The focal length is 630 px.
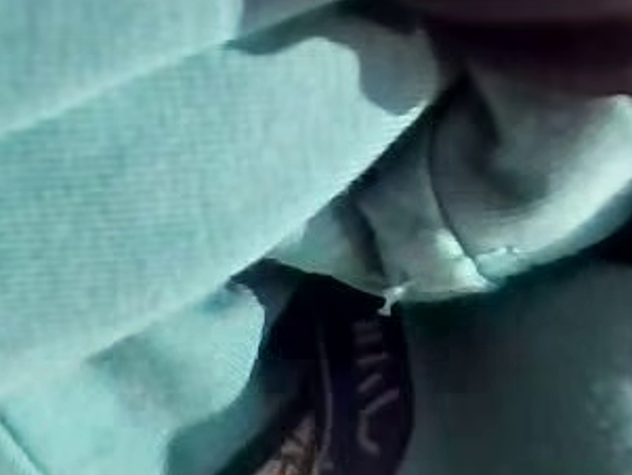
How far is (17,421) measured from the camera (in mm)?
86

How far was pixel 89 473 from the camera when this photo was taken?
0.097 metres

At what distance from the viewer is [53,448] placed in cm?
9.2

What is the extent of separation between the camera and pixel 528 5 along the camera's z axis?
68mm

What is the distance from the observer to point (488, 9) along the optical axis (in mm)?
70
